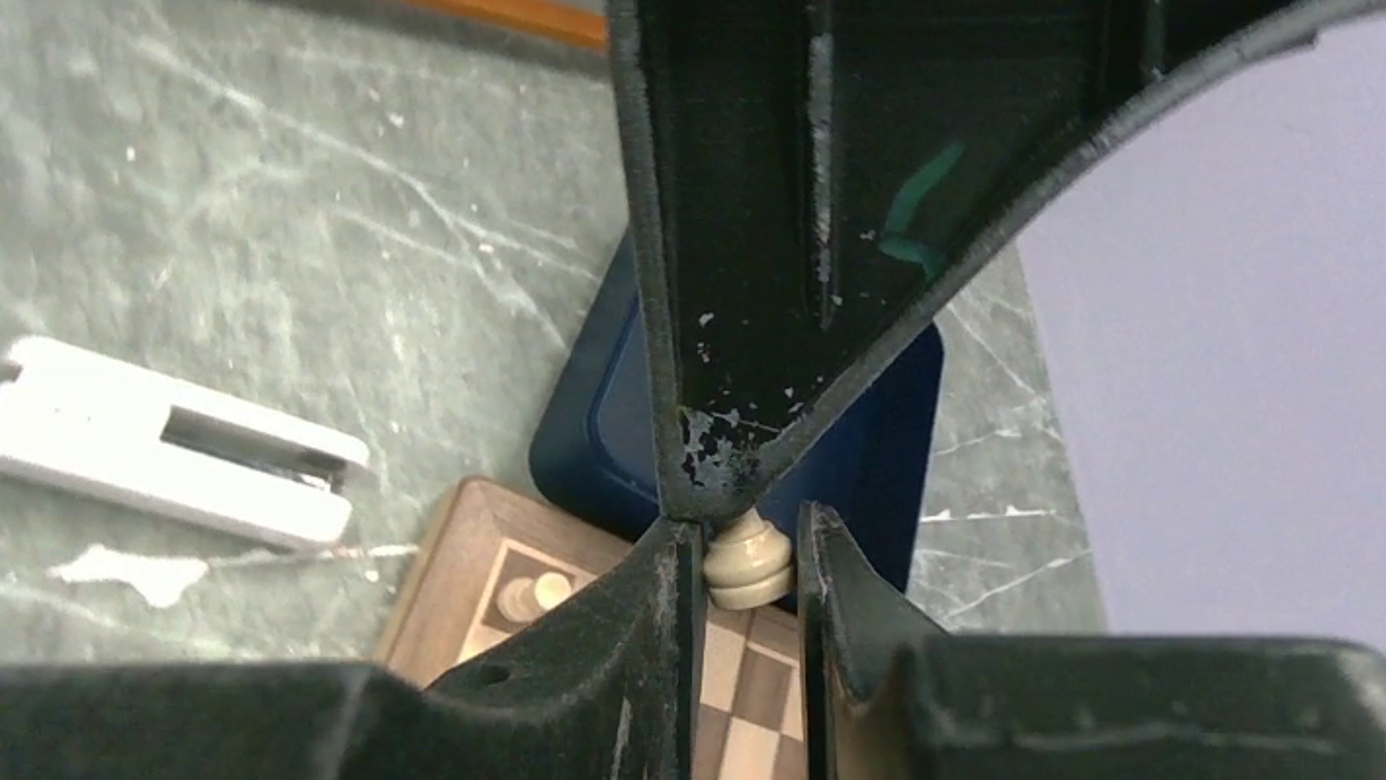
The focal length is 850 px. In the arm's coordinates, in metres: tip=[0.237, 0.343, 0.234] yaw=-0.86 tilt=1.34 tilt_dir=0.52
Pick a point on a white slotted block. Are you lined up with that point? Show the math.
White slotted block: pixel (161, 466)
Where the gripper would land if lowered straight down: (374, 654)
Error right in the picture ≈ -0.079 m
Error up in the picture ≈ 0.047 m
Picture right, in the arm's axes = (cos(yaw), sin(yaw)) = (cos(-0.86), sin(-0.86)) = (0.652, -0.758)
Picture up, in the arm's axes = (-sin(yaw), cos(yaw)) = (0.758, 0.652)
Move = error right × picture right + error up × picture up = -0.079 × (0.652, -0.758) + 0.047 × (0.758, 0.652) = (-0.016, 0.091) m
New position = tip + move = (0.237, 0.343) + (-0.016, 0.091) = (0.221, 0.434) m
Length of the move = √((-0.016)² + 0.091²) = 0.092 m
Lined up (within 0.02 m)? 0.092 ≥ 0.02, so no
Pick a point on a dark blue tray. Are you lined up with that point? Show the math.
Dark blue tray: pixel (884, 433)
Where the gripper would land if lowered straight down: (374, 654)
Error right in the picture ≈ 0.251 m
Error up in the picture ≈ 0.147 m
Picture right, in the arm's axes = (cos(yaw), sin(yaw)) = (cos(-0.86), sin(-0.86)) = (0.652, -0.758)
Picture up, in the arm's axes = (-sin(yaw), cos(yaw)) = (0.758, 0.652)
Move = error right × picture right + error up × picture up = 0.251 × (0.652, -0.758) + 0.147 × (0.758, 0.652) = (0.275, -0.094) m
New position = tip + move = (0.237, 0.343) + (0.275, -0.094) = (0.512, 0.249) m
Length of the move = √(0.275² + (-0.094)²) = 0.291 m
Lined up (within 0.02 m)? 0.291 ≥ 0.02, so no
